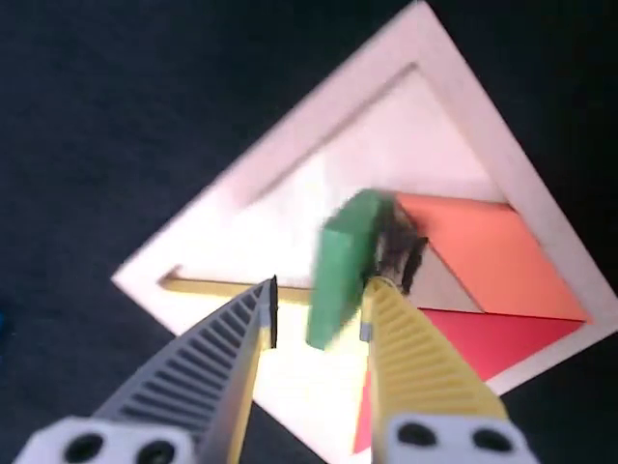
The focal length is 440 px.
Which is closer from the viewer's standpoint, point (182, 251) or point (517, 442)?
point (517, 442)

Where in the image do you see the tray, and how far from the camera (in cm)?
(454,92), 11.1 cm

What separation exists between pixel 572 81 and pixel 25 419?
0.714ft

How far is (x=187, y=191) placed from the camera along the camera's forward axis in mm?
130

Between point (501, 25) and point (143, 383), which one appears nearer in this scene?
point (143, 383)

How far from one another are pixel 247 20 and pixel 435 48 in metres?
0.05

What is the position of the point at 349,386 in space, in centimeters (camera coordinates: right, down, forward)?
(1.8, 5.7, 15.6)

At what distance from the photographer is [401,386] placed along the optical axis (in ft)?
0.29

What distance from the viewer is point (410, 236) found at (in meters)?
0.13

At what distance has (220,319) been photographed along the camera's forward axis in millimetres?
105

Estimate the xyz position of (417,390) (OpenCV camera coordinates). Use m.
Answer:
(0.024, 0.032, 0.087)

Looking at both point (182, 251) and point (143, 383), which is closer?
point (143, 383)

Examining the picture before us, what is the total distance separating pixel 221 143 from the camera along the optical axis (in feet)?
0.41

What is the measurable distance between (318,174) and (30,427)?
0.501ft

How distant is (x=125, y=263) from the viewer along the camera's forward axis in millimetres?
141

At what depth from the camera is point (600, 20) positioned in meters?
0.11

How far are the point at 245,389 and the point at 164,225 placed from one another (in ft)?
0.19

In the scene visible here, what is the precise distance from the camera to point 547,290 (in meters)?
0.14
